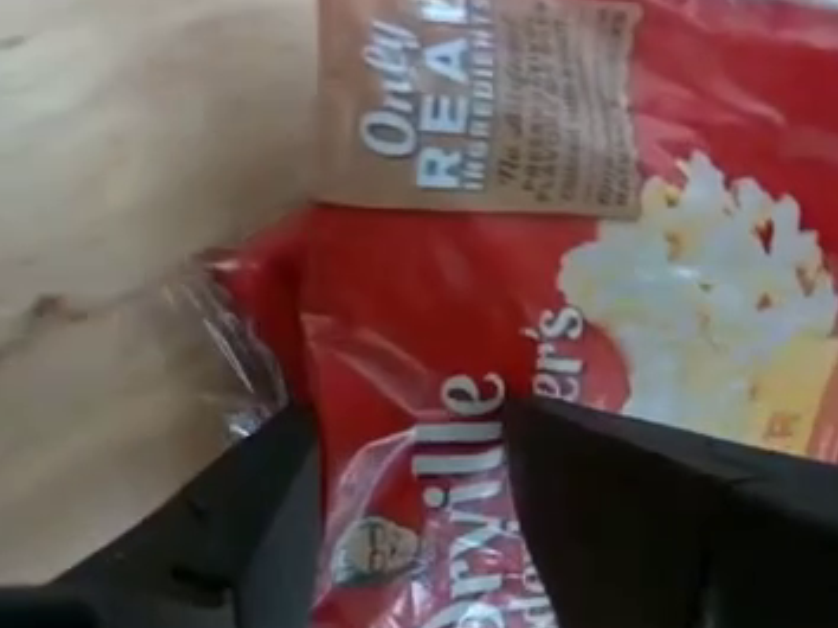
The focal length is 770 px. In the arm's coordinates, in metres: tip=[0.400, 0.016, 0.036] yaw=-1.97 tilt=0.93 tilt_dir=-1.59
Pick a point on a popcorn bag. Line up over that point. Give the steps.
Popcorn bag: at (619, 223)
Going straight down, the gripper lands at: (414, 436)
Error right in the image ≈ 0.024 m
Error up in the image ≈ 0.030 m
Image right, in the arm's axes = (cos(yaw), sin(yaw)) = (cos(-1.97), sin(-1.97)) = (-0.389, -0.921)
Image up, in the arm's axes = (-sin(yaw), cos(yaw)) = (0.921, -0.389)
Move = error right * image right + error up * image up = 0.024 * (-0.389, -0.921) + 0.030 * (0.921, -0.389) = (0.018, -0.034) m
New position = tip + move = (0.400, 0.016) + (0.018, -0.034) = (0.418, -0.018) m
Length of the move = sqrt(0.018^2 + (-0.034)^2) = 0.038 m
Lined up before the move (within 0.02 m)? 0.038 >= 0.02, so no
